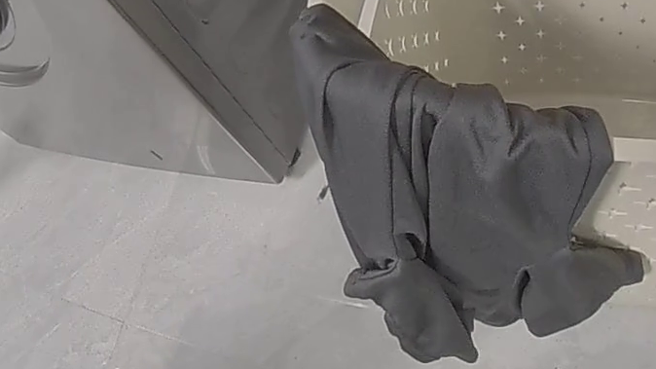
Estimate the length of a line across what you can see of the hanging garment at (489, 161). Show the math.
Actual size: about 14.1 cm
Edges: (331, 198), (608, 134)
Size in the image = sqrt((608 - 331)^2 + (198 - 134)^2) = 284 px
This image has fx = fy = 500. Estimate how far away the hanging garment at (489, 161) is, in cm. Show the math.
Distance from the camera = focal length * actual size / size in the image = 500 * 14.1 / 284 = 24.8 cm
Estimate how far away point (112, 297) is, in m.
0.660
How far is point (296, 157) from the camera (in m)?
0.659
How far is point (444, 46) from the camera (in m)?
0.470
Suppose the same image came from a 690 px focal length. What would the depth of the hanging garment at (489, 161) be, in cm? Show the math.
Distance from the camera = focal length * actual size / size in the image = 690 * 14.1 / 284 = 34.3 cm
